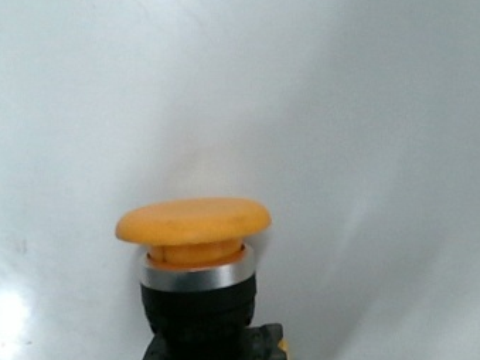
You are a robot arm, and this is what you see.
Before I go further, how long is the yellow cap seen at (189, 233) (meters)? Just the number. 0.037
